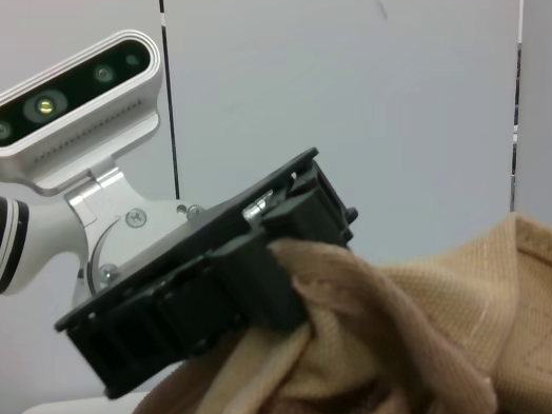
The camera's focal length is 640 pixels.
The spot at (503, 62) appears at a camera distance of 72.5 centimeters.
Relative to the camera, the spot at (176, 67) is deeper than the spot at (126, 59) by 40.7 centimeters.
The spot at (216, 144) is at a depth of 70.6 centimeters.
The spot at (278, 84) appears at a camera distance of 70.0 centimeters.
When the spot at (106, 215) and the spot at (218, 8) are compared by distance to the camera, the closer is the spot at (106, 215).
